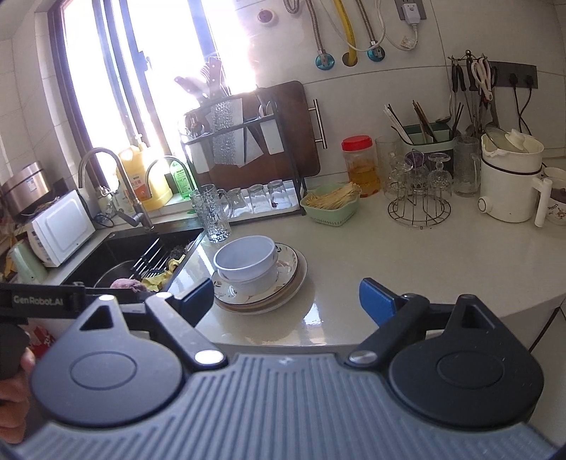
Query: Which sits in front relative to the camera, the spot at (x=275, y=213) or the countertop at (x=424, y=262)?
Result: The countertop at (x=424, y=262).
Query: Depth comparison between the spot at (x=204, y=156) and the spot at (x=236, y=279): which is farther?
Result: The spot at (x=204, y=156).
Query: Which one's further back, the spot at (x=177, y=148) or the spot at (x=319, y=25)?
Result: The spot at (x=177, y=148).
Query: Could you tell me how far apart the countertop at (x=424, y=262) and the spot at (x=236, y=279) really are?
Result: 36.3 centimeters.
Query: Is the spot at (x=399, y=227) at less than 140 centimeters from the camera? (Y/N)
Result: Y.
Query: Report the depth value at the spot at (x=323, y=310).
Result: 43.6 centimeters.
